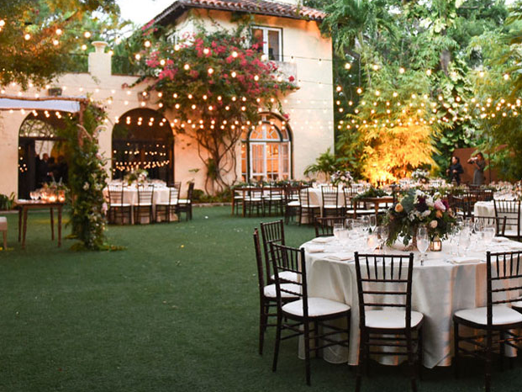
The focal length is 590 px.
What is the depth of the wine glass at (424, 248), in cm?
439.5
